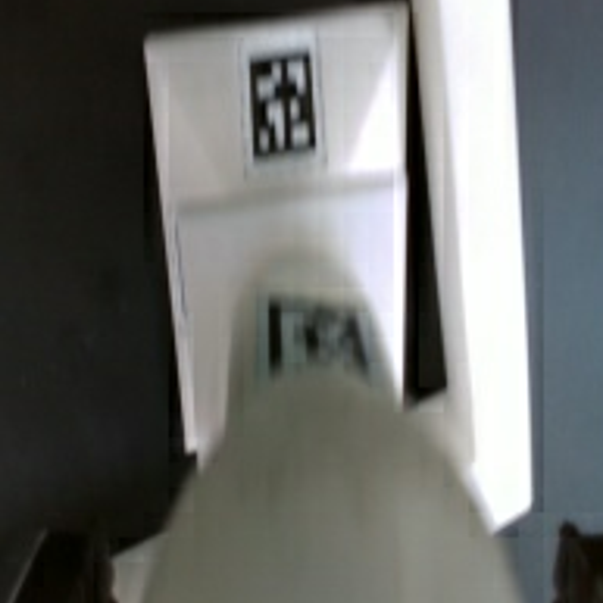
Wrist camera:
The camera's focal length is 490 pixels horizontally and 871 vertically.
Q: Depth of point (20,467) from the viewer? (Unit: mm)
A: Approximately 199 mm.
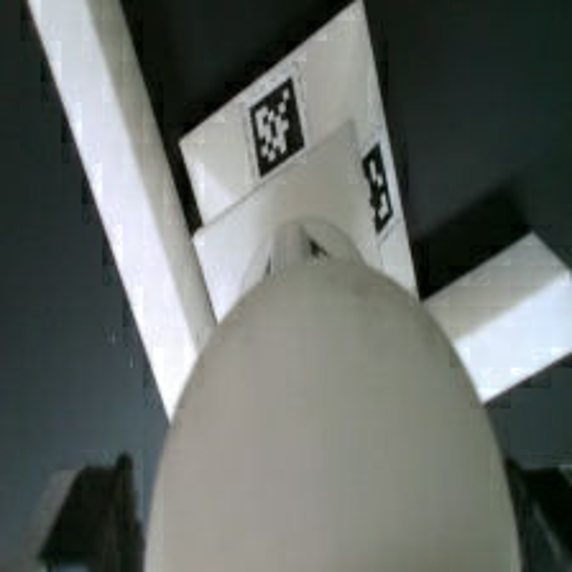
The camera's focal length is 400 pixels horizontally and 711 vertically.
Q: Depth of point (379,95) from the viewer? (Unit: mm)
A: Approximately 171 mm.
